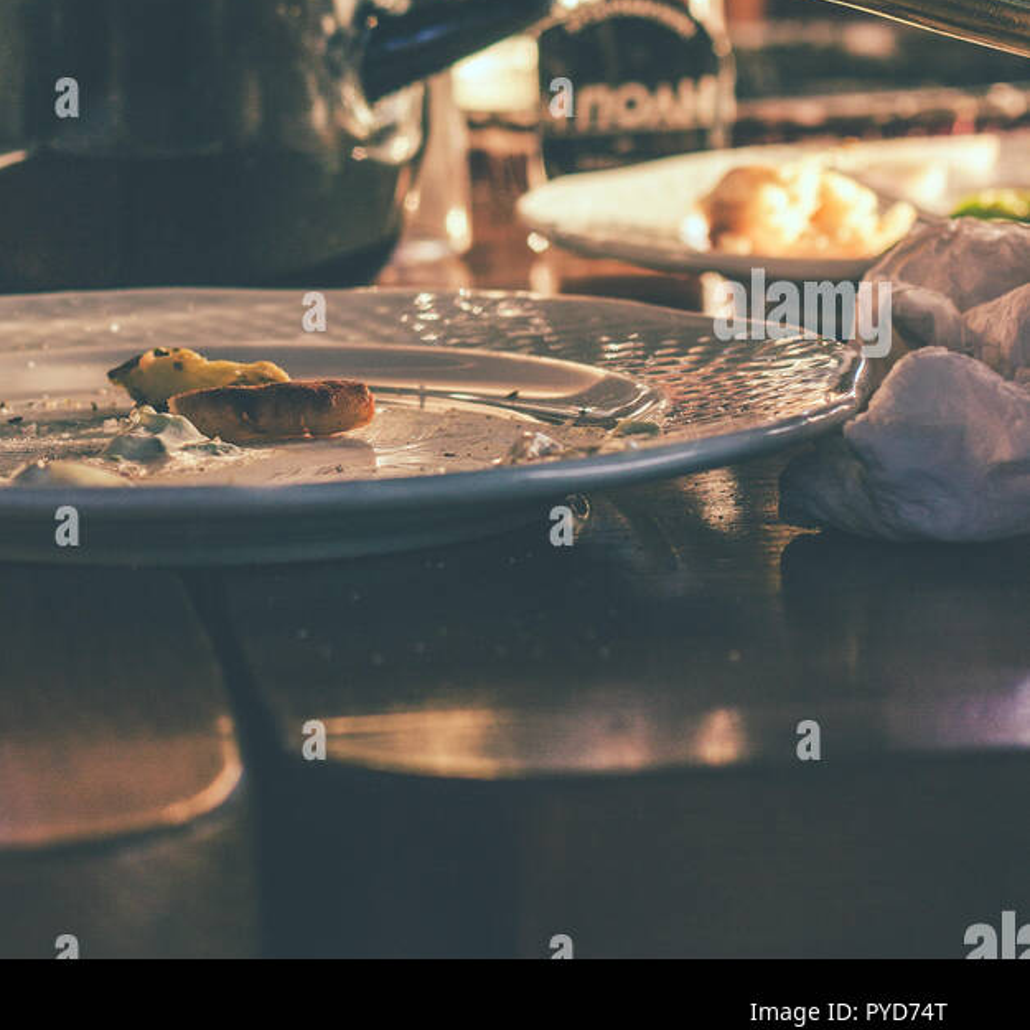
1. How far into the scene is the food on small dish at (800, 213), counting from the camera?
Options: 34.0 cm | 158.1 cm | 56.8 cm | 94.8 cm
94.8 cm
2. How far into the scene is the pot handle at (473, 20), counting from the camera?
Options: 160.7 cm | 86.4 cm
86.4 cm
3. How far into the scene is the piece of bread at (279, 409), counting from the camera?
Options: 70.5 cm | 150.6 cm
70.5 cm
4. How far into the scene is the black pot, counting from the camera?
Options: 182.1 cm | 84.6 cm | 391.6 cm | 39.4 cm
84.6 cm
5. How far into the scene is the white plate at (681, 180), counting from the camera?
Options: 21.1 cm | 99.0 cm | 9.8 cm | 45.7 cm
99.0 cm
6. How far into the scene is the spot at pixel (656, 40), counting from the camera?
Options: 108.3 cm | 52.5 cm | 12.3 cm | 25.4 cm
108.3 cm
